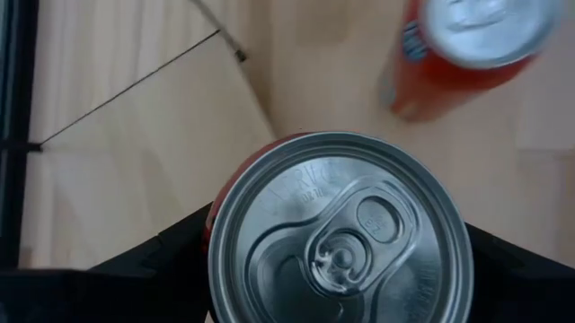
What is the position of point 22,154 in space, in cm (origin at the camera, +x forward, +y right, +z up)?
(31.5, -29.3, 1.1)

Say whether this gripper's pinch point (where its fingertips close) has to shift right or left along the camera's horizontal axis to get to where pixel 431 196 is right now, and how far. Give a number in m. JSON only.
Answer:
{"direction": "right", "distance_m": 0.023}

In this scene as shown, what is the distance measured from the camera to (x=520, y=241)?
0.226 meters

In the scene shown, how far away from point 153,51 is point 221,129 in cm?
13.4

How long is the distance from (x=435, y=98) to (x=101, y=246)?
0.285 metres

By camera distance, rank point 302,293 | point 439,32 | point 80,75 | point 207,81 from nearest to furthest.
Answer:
point 302,293 < point 439,32 < point 207,81 < point 80,75

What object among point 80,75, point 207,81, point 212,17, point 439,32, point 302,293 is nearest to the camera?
point 302,293

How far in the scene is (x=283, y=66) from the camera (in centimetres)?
26.8

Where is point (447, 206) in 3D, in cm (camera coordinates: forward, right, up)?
(6.6, 3.6, -1.0)

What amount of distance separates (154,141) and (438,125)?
0.780 feet

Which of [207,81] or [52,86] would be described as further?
[52,86]

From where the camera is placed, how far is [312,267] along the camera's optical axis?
6.1 cm

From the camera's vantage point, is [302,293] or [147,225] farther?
[147,225]

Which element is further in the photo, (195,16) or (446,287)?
(195,16)

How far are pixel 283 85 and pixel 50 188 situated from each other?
279mm

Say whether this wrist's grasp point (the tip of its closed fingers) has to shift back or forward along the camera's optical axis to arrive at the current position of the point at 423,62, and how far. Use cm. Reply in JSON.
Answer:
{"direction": "forward", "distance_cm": 3.3}

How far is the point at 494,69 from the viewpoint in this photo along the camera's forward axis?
0.126m

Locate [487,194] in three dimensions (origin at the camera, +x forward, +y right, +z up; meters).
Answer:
(0.232, 0.159, -0.024)

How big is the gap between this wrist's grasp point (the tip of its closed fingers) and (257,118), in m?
0.137

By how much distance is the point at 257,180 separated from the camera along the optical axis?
0.065 metres

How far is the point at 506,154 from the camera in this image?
230mm

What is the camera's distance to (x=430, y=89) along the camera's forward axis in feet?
0.518

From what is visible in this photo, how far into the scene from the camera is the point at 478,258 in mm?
67

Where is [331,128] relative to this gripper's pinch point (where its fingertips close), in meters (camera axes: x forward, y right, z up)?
(0.148, 0.026, 0.051)

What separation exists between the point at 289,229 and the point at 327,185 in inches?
0.51

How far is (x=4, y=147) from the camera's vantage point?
9.37 inches

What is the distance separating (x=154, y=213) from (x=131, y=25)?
200 millimetres
